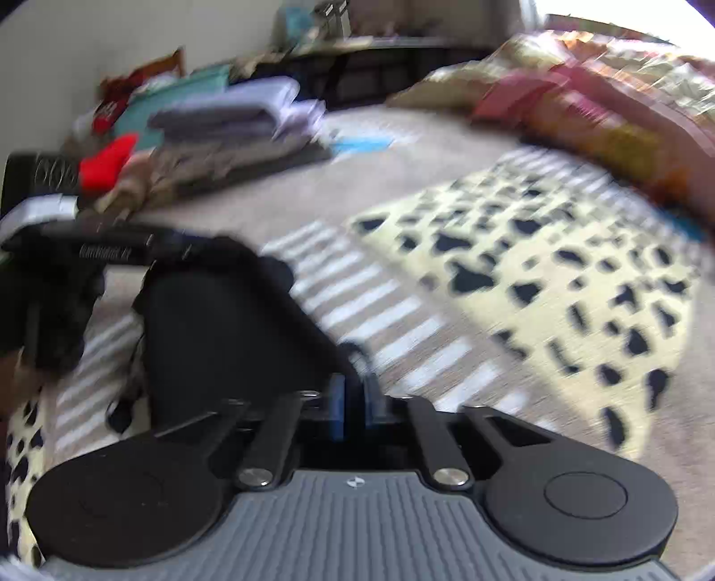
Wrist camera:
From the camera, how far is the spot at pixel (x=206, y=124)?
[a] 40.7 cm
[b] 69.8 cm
a
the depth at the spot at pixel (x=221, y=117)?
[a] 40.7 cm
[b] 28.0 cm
a
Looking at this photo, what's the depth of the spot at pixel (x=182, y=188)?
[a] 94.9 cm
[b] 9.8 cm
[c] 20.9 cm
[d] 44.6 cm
d
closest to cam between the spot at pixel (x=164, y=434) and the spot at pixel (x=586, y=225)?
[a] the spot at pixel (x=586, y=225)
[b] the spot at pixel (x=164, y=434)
b
